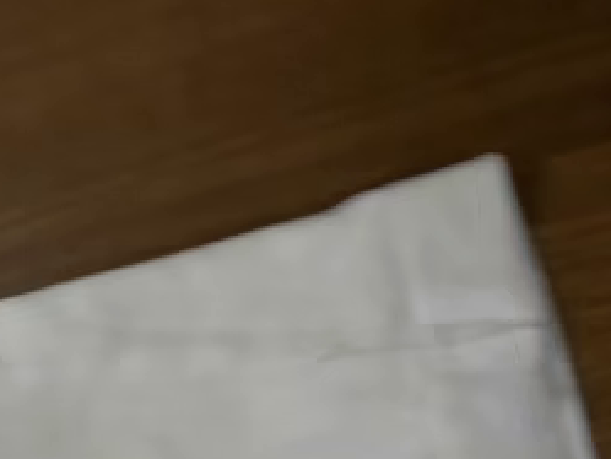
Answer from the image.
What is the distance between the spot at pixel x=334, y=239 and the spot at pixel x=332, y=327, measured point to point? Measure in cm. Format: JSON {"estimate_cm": 2.2}
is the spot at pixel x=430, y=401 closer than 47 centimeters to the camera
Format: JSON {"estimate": true}
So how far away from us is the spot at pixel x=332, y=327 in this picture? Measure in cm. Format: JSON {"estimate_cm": 19.8}
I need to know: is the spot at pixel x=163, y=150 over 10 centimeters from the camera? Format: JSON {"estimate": true}
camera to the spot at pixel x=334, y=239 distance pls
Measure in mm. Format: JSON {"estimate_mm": 204}
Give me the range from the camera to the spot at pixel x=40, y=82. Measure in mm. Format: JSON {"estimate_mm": 231}
